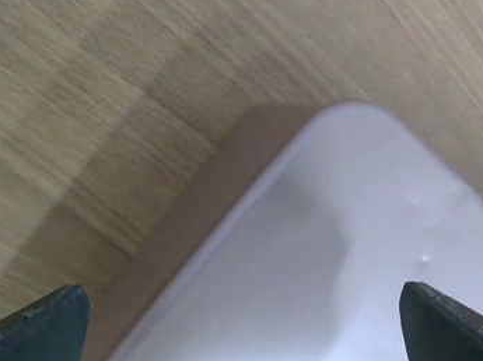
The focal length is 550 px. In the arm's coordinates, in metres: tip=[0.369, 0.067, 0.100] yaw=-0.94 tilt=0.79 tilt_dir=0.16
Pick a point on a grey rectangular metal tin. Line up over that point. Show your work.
Grey rectangular metal tin: at (328, 314)
Spot straight below the gripper: (220, 283)
Offset right in the image ~ 0.032 m
Offset up in the image ~ -0.012 m
Image right, in the arm's axes = (cos(yaw), sin(yaw)) = (cos(-0.94), sin(-0.94)) = (0.590, -0.808)
Image up, in the arm's axes = (-sin(yaw), cos(yaw)) = (0.808, 0.590)
Move = offset right * image right + offset up * image up = 0.032 * (0.590, -0.808) + (-0.012) * (0.808, 0.590) = (0.009, -0.033) m
Goal = tip + move = (0.369, 0.067) + (0.009, -0.033) = (0.378, 0.034) m
Length of the move = sqrt(0.009**2 + (-0.033)**2) = 0.034 m
Already lined up (within 0.02 m)? 0.034 >= 0.02, so no
